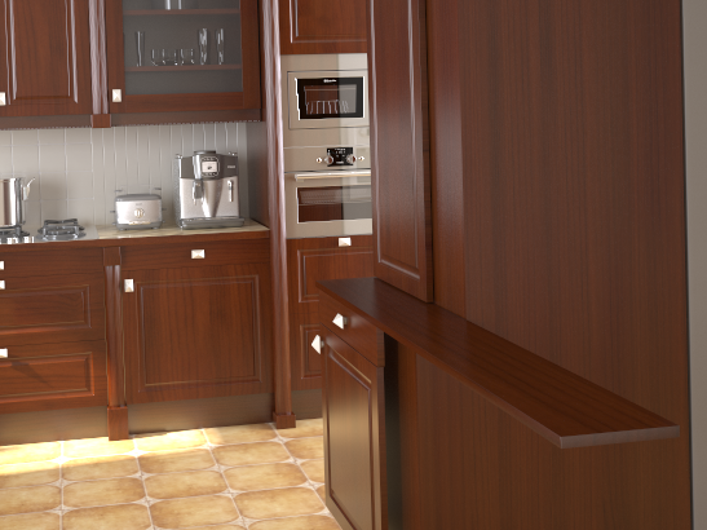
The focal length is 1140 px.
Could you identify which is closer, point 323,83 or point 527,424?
point 527,424

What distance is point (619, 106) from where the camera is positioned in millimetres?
2753

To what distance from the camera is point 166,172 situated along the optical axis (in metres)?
5.15

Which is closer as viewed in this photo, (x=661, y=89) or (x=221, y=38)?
(x=661, y=89)

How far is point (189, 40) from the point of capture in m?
4.66

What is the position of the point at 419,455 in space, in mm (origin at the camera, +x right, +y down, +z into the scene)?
(151, 440, 2734)

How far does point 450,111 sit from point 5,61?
2437mm

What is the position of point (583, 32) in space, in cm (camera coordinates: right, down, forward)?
(55, -55, 271)

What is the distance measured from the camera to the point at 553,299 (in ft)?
9.09

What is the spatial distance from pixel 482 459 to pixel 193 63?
249 centimetres

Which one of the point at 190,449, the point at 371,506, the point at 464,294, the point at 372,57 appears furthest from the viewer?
the point at 190,449

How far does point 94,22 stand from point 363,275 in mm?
1531

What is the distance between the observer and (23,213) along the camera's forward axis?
186 inches

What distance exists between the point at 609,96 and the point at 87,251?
2.49m

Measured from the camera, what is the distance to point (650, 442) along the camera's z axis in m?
2.88

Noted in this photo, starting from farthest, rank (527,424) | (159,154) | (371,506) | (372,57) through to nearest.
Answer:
(159,154) > (372,57) > (371,506) > (527,424)

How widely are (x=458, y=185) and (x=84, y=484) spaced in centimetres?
208

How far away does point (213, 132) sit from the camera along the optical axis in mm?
5184

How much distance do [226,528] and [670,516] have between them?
1.40 meters

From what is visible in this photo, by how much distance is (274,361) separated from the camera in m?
4.75

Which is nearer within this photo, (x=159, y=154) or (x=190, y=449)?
(x=190, y=449)

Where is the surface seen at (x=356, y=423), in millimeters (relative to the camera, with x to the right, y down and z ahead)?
(5, 408, 3037)

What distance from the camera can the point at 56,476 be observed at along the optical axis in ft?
13.8
